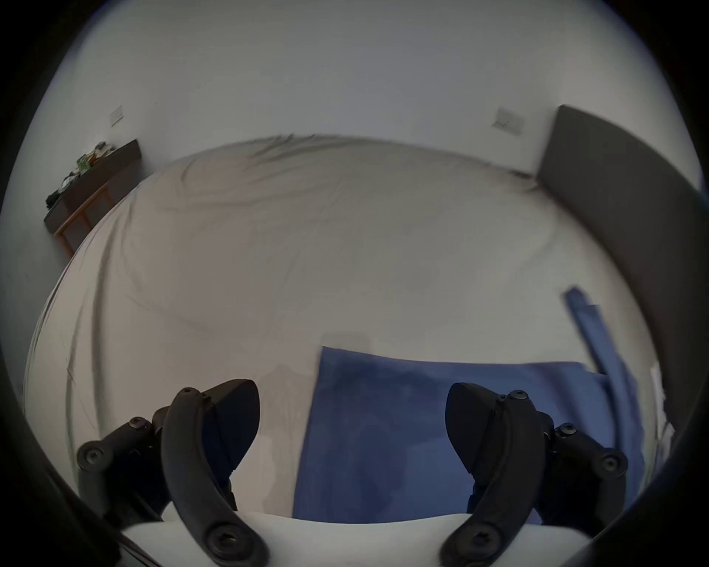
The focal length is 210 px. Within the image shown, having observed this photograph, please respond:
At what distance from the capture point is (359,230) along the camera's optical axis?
0.924 feet

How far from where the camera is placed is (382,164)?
1.559ft

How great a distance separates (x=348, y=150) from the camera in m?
0.564

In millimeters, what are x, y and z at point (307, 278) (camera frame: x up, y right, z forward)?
(7, -51, 223)

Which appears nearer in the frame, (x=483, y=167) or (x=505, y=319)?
(x=505, y=319)

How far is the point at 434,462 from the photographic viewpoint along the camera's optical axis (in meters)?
0.110

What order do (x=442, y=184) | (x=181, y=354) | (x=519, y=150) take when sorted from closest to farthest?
(x=181, y=354), (x=442, y=184), (x=519, y=150)

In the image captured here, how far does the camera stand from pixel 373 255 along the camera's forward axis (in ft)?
0.817

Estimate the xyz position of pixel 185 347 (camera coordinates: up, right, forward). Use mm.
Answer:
(-63, -169, 160)

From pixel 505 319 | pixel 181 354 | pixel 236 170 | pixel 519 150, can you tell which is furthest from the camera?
pixel 519 150

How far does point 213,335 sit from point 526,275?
39.8 cm

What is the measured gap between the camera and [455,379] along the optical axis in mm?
154

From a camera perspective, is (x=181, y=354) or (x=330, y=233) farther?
(x=330, y=233)

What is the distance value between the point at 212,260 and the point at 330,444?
0.256 m

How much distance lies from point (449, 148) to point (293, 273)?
2.883 feet

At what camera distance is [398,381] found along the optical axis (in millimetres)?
154

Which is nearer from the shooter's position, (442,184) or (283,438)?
(283,438)

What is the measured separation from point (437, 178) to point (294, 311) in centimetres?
44.7

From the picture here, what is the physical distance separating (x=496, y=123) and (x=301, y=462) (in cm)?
118.5

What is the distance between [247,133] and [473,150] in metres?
1.027

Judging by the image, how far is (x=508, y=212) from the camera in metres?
0.359

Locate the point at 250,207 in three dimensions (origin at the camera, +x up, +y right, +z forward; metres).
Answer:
(0.137, -0.186, 0.327)

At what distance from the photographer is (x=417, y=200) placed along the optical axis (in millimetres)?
350
